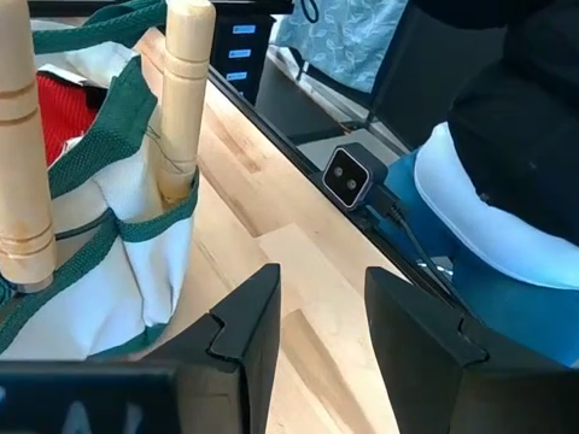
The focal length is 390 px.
> Would moving the gripper left take it away from the wooden tool handle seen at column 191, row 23? Return JSON.
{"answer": false}
> Compared with the bag seen at column 99, row 314, is the gripper farther left? Return JSON.
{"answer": false}
> To get the bag seen at column 99, row 314 to the wooden tool handle, which way does it have to go in the frame: down or up? Return JSON.
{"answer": "up"}
> Is a 3 cm forward movement of the gripper going to overshoot the wooden tool handle with the fingertips? Return JSON.
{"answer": false}
